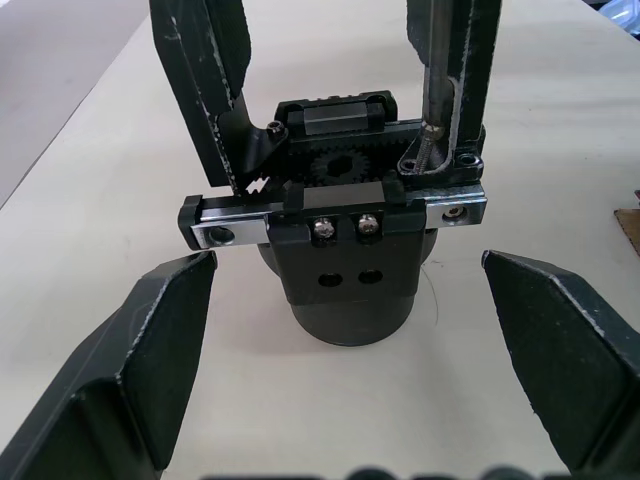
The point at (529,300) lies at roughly 8.1 centimetres from the camera.
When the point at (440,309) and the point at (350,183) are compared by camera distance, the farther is the point at (440,309).
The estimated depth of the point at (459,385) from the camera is 12.2 centimetres.
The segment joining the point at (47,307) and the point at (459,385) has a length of 16.5 centimetres.
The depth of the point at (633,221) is 15.5 centimetres.
